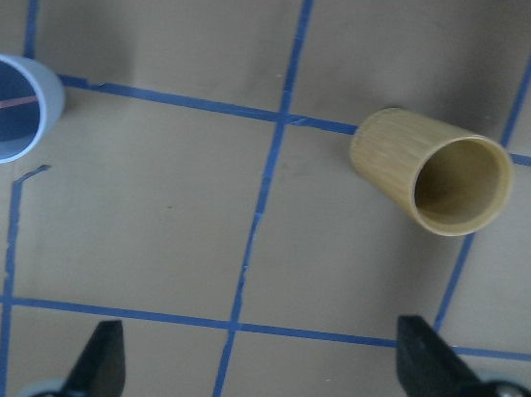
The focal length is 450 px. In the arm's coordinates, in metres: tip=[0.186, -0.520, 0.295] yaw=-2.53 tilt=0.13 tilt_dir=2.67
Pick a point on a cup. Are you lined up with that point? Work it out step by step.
Cup: pixel (444, 172)
Going straight down, the gripper lands at: (217, 161)
Error right in the picture ≈ 0.210 m
Error up in the picture ≈ -0.007 m
Picture right, in the arm's axes = (cos(yaw), sin(yaw)) = (cos(-2.53), sin(-2.53)) = (-0.819, -0.574)
Picture up, in the arm's axes = (-sin(yaw), cos(yaw)) = (0.574, -0.819)
Move = error right × picture right + error up × picture up = 0.210 × (-0.819, -0.574) + (-0.007) × (0.574, -0.819) = (-0.176, -0.115) m
Goal = tip + move = (0.186, -0.520) + (-0.176, -0.115) = (0.010, -0.635) m
Length of the move = √((-0.176)² + (-0.115)²) = 0.210 m
Lined up (within 0.02 m)? 0.210 ≥ 0.02, so no
